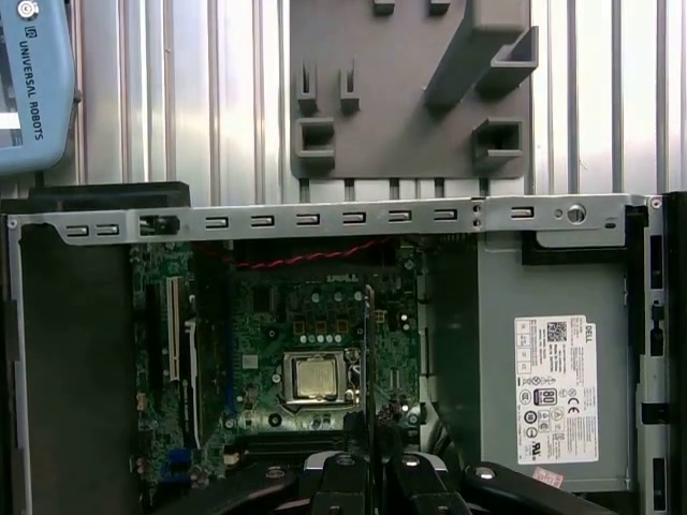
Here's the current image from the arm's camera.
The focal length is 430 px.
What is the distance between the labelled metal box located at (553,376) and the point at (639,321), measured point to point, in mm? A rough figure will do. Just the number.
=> 50
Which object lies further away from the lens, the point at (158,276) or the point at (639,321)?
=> point at (158,276)
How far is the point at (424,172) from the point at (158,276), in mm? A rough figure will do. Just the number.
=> 246
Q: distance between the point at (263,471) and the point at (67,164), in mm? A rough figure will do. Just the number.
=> 374
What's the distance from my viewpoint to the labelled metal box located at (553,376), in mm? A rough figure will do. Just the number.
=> 220
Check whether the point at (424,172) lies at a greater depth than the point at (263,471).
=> yep
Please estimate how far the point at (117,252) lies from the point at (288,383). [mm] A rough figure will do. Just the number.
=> 178
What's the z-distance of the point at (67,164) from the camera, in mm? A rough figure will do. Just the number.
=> 372
